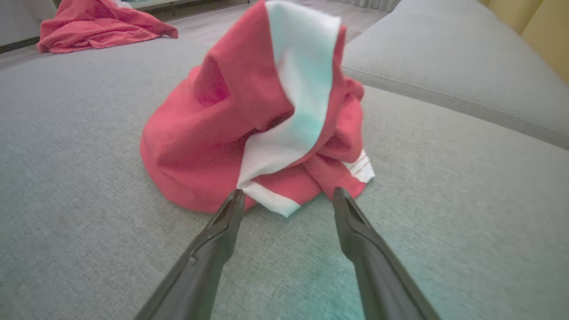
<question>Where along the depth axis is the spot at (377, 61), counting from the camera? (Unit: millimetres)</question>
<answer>460 mm</answer>
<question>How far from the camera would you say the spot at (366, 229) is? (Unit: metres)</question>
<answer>0.080 m</answer>
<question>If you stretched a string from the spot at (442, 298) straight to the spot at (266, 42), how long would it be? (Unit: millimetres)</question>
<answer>157 mm</answer>
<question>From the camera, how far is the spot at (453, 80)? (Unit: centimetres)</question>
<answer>41.3 cm</answer>
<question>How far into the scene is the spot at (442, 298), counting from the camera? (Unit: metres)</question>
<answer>0.115 m</answer>
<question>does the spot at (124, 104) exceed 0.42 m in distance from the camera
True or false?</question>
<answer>false</answer>
